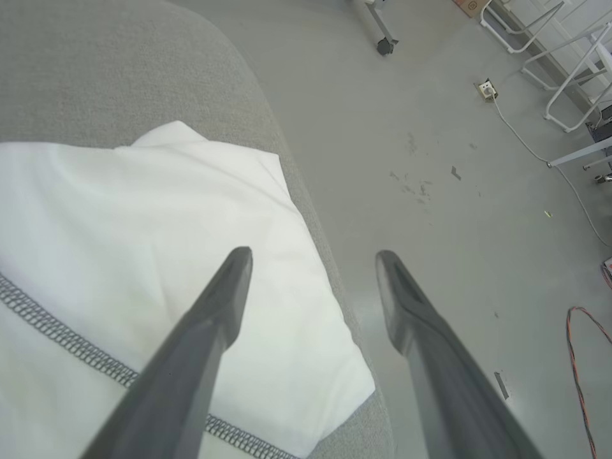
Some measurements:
(1) Give me the direct distance from the grey cloth-covered tabletop @ (52, 63) to the garment @ (116, 242). Answer in mm. Roughly is fine. Reply in plain English.
Solution: The distance of the grey cloth-covered tabletop @ (52, 63) from the garment @ (116, 242) is about 147 mm.
(2) The grey cloth-covered tabletop @ (52, 63) — depth? Answer in mm. Roughly is fine. Reply in plain English.
Solution: Looking through the camera, the grey cloth-covered tabletop @ (52, 63) is about 203 mm away.
(3) How much distance separates the camera from the garment @ (116, 242)? Answer in mm. Roughly is fine. Reply in plain English.
Solution: Seen from the camera, the garment @ (116, 242) lies at a depth of 157 mm.
(4) pixel (334, 71) further from lens than pixel (43, 72)
Solution: yes
(5) Compared with pixel (67, 333), is pixel (476, 376) farther from the camera?
Solution: no
